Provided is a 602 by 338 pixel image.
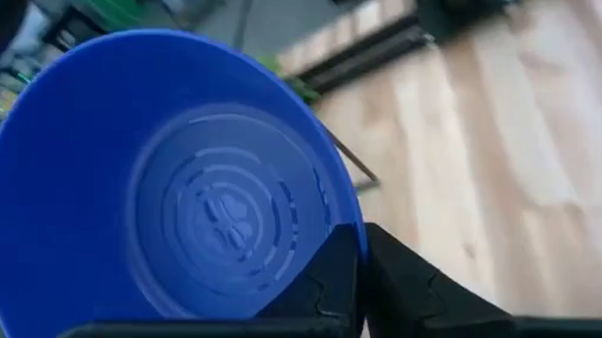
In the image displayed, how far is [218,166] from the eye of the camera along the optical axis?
16.1 centimetres

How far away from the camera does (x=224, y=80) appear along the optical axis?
13.9 centimetres

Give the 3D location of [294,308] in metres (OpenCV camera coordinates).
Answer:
(-0.001, 0.022, 0.061)

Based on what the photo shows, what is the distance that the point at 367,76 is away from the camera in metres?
0.634

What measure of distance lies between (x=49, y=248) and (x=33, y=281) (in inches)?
0.51

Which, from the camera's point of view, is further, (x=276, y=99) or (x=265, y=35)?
(x=265, y=35)

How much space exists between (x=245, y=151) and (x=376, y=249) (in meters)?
0.084

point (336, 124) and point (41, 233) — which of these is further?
point (336, 124)

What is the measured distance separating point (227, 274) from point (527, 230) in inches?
12.42

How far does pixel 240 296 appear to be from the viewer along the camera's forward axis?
0.157 metres

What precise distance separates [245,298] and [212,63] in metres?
0.091

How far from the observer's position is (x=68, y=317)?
0.485ft

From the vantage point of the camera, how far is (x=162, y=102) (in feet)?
0.500

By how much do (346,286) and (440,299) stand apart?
1.6 cm

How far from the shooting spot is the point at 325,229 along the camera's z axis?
147 mm

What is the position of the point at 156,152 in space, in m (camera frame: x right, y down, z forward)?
(-0.060, -0.007, 0.165)

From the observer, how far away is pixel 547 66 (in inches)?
16.81

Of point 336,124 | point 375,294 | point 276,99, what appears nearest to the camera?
point 375,294

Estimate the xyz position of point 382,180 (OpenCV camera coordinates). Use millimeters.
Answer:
(108, 15, 501)

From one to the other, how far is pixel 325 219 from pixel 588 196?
0.315 m

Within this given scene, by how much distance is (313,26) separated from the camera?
7.960ft

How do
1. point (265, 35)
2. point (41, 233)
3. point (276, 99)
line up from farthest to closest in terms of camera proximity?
point (265, 35) > point (41, 233) > point (276, 99)

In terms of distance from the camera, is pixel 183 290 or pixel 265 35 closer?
pixel 183 290
